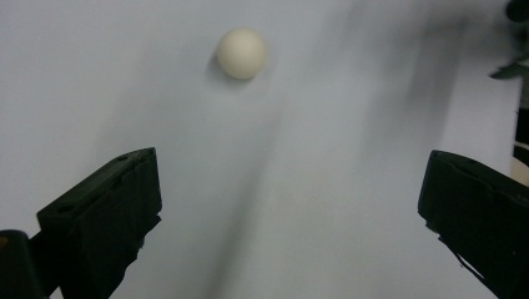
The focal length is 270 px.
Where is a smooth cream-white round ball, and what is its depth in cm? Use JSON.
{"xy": [241, 50], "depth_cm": 20.5}
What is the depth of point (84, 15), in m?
0.24
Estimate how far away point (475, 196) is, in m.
0.07
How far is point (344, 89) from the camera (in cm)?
24.6
